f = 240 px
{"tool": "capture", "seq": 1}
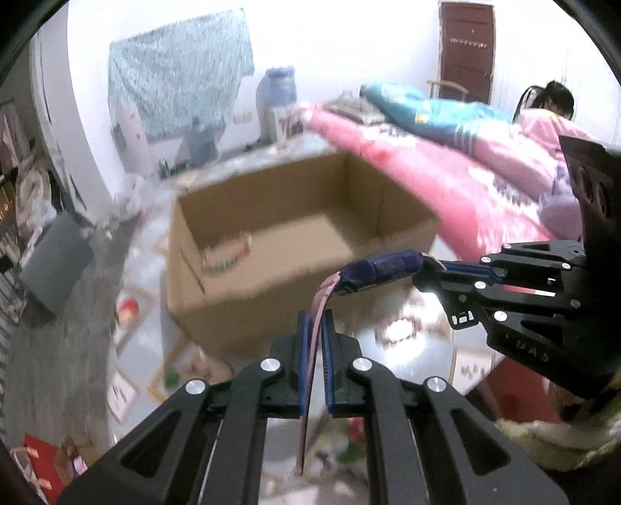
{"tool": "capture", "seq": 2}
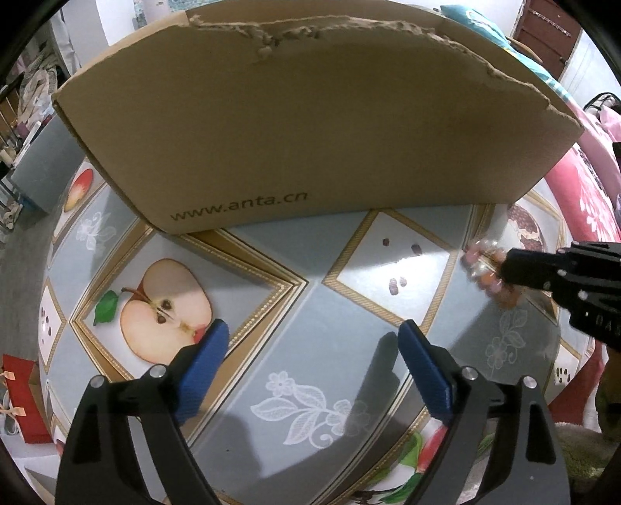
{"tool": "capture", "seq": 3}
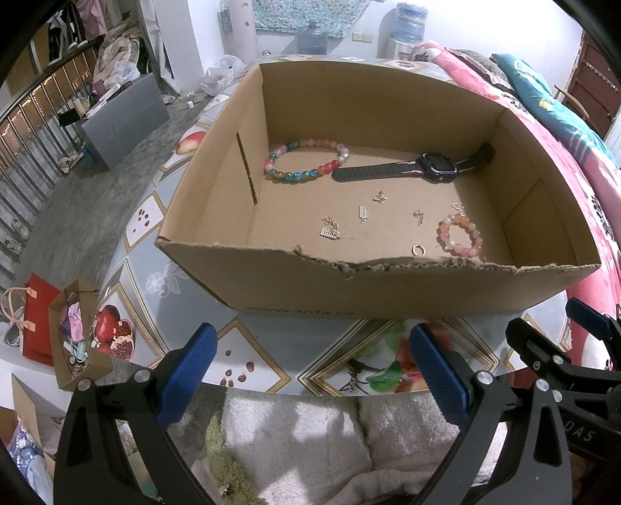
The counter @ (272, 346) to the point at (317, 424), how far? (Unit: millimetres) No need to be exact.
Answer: In the real scene, the counter @ (272, 346) and the point at (317, 424) are separated by 107 mm, point to point.
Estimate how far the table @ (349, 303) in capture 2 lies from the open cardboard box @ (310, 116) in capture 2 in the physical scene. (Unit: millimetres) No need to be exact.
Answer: The straight-line distance between the open cardboard box @ (310, 116) in capture 2 and the table @ (349, 303) in capture 2 is 91 mm.
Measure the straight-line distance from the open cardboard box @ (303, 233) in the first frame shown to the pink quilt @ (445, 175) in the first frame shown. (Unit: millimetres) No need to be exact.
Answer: The vector from the open cardboard box @ (303, 233) in the first frame shown to the pink quilt @ (445, 175) in the first frame shown has a length of 368 mm.
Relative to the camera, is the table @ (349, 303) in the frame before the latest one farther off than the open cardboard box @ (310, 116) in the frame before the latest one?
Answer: Yep
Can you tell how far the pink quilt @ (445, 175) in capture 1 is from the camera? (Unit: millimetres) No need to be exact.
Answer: The camera sees the pink quilt @ (445, 175) in capture 1 at a depth of 464 mm.
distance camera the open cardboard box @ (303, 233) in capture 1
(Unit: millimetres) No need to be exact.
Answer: The depth of the open cardboard box @ (303, 233) in capture 1 is 395 mm.
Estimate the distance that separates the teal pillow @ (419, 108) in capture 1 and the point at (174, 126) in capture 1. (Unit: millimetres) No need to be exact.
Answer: The distance from the teal pillow @ (419, 108) in capture 1 to the point at (174, 126) in capture 1 is 1940 mm.
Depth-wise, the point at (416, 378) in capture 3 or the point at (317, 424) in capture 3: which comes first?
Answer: Measured from the camera, the closer of the point at (416, 378) in capture 3 and the point at (317, 424) in capture 3 is the point at (416, 378) in capture 3.
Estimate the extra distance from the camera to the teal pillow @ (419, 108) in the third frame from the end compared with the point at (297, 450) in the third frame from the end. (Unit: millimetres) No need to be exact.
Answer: The teal pillow @ (419, 108) in the third frame from the end is more remote from the camera than the point at (297, 450) in the third frame from the end by 462 mm.
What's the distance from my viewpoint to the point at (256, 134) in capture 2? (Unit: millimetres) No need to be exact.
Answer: Relative to the camera, the point at (256, 134) in capture 2 sits at a depth of 76 mm.
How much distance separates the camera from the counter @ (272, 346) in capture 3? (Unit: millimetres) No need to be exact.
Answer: The counter @ (272, 346) in capture 3 is at a depth of 174 mm.
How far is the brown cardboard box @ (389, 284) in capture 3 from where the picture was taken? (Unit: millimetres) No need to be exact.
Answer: The camera sees the brown cardboard box @ (389, 284) in capture 3 at a depth of 101 mm.
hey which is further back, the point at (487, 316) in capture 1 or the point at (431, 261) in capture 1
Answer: Given the point at (487, 316) in capture 1 and the point at (431, 261) in capture 1, the farther one from the lens is the point at (431, 261) in capture 1.
